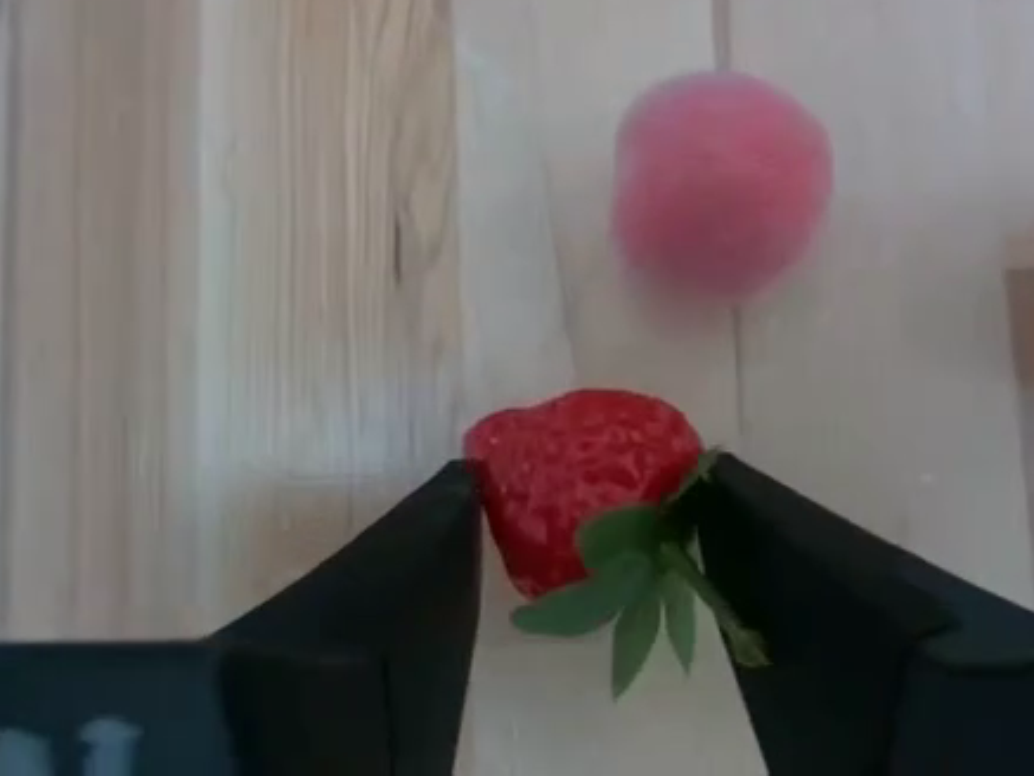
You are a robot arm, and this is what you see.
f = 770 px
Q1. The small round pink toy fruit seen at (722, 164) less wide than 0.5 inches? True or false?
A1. false

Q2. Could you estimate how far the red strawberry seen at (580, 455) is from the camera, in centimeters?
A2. 10 centimeters

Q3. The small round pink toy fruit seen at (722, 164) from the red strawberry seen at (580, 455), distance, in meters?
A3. 0.04 meters

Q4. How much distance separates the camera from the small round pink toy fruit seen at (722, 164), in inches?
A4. 4 inches

